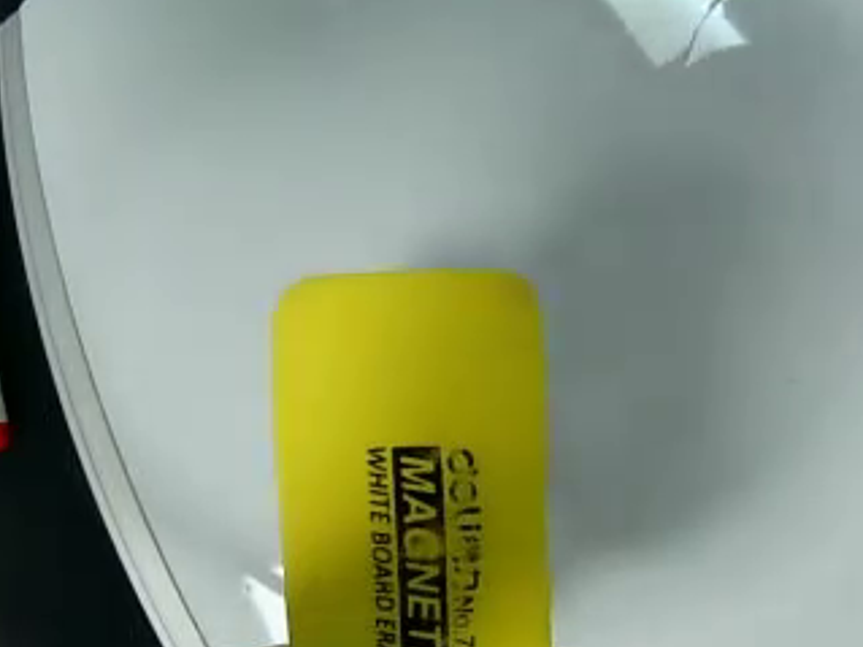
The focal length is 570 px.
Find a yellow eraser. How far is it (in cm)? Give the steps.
Location: (412, 372)
Endpoints: (286, 553), (545, 542)
Span in the image = √((545 − 286)² + (553 − 542)²) = 259 px
Real span ≈ 4.3 cm
Distance = focal length × real span ÷ span in the image = 570 × 4.3 ÷ 259 = 9.5 cm
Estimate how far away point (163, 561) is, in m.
0.180
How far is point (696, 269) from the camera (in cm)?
16.7
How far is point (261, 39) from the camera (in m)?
0.183
